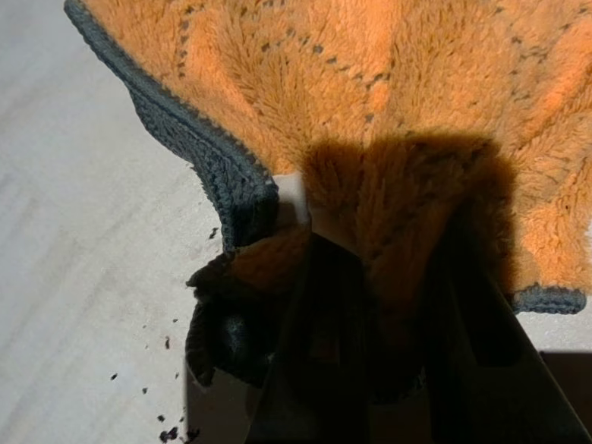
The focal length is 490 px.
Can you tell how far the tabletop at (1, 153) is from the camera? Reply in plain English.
The depth of the tabletop at (1, 153) is 14.9 cm.
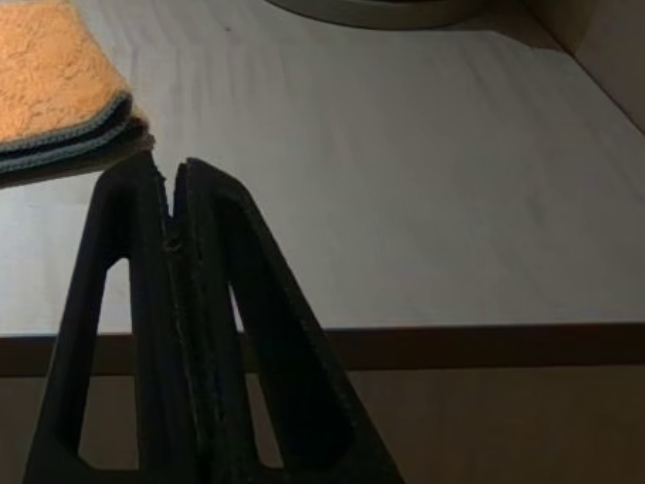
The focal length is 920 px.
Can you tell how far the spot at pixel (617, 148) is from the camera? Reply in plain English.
The depth of the spot at pixel (617, 148) is 41.6 cm.
